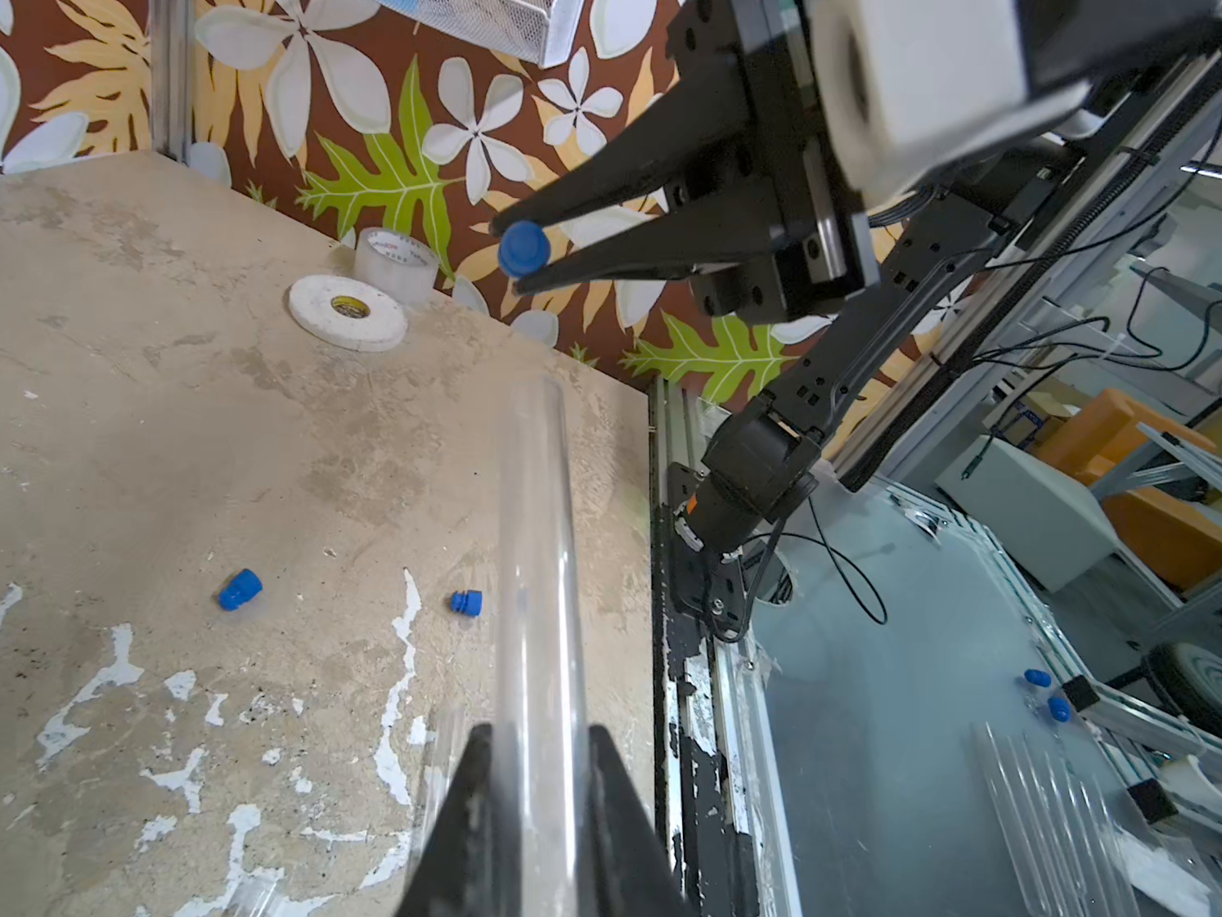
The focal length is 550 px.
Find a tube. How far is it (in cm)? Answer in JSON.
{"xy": [543, 874], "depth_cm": 6.5}
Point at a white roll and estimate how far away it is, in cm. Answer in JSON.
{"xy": [347, 312], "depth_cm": 59.5}
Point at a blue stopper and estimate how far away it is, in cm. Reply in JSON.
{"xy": [243, 587], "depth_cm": 32.3}
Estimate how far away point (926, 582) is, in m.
0.68
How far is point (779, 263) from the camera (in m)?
0.18
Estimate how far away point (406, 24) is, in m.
0.64
